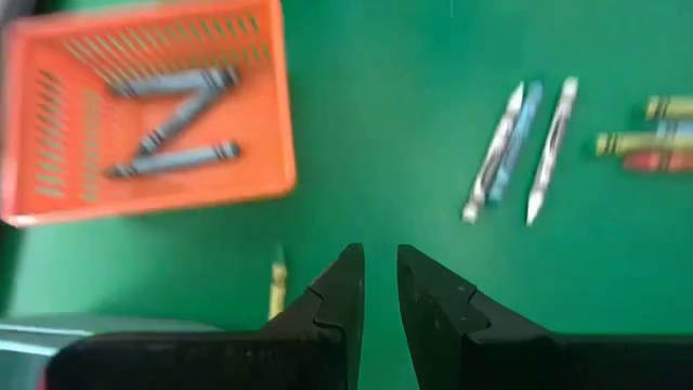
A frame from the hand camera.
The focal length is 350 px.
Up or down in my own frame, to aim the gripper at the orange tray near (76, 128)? Go up.
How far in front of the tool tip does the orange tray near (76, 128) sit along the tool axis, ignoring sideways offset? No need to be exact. About 0.12 m.
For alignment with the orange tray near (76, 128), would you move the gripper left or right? It's left for the orange tray near (76, 128).
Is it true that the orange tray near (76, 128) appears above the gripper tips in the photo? Yes.
